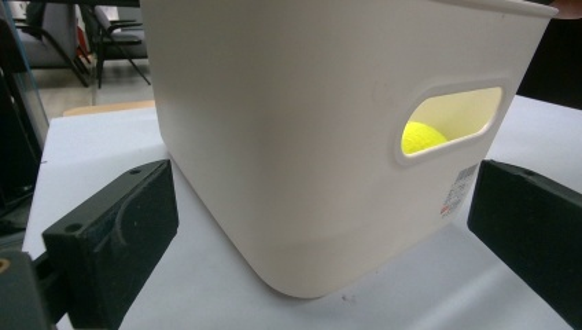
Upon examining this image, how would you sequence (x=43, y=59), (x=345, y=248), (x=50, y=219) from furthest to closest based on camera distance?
(x=43, y=59), (x=50, y=219), (x=345, y=248)

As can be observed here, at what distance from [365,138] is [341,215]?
0.038 m

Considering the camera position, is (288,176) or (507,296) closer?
(288,176)

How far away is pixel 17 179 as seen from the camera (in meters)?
1.056

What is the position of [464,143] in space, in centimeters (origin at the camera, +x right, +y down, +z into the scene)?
(10.1, -1.3, 17.2)

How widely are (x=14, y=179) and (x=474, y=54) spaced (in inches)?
55.45

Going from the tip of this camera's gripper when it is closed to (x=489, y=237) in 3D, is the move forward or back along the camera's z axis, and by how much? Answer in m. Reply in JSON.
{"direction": "back", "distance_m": 0.036}

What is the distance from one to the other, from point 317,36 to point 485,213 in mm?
69

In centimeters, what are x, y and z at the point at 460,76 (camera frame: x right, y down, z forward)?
(7.7, -4.1, 13.5)

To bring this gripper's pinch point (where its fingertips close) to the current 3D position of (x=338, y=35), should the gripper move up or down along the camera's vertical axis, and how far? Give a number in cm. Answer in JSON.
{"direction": "up", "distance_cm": 4.2}

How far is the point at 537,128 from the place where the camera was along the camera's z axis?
1.571ft

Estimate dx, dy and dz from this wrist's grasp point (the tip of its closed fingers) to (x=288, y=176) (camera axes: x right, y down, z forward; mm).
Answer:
(-11, 3, 7)

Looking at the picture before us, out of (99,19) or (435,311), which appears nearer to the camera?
(435,311)

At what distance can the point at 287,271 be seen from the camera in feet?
0.504

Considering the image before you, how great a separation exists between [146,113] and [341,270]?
32.9cm

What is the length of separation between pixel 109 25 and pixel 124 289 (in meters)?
2.808

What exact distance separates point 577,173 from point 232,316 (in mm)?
413

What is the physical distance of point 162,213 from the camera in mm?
86

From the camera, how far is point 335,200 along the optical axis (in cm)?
12.8

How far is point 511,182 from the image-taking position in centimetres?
6.8

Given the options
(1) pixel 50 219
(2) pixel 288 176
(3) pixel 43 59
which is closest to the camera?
(2) pixel 288 176

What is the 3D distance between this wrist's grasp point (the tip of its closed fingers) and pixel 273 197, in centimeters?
2.6

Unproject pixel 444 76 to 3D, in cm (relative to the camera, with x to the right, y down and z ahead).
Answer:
(6.6, -3.8, 12.7)

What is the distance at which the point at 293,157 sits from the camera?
11.4cm

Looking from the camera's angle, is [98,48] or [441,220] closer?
[441,220]

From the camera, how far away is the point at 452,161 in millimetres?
174

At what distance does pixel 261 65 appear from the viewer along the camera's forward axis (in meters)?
0.105
